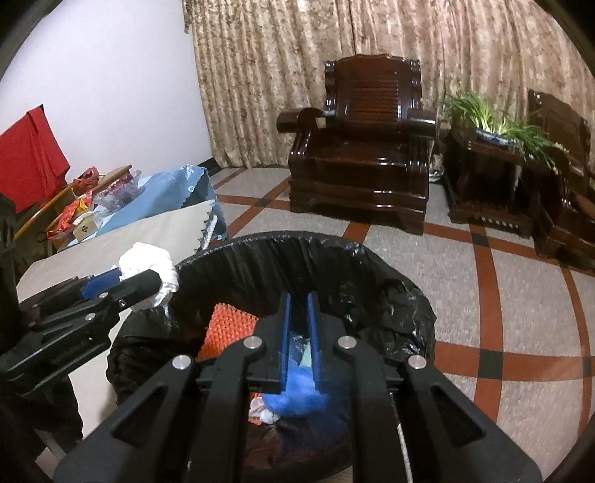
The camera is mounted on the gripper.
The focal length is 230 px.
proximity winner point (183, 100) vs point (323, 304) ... Point (323, 304).
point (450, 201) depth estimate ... 1.2 m.
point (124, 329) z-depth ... 0.2 m.
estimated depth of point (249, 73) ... 1.7 m.
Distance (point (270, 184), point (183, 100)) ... 1.5 m.
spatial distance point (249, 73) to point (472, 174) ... 2.0 m.
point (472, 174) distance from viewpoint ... 0.9 m.
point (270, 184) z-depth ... 1.9 m.
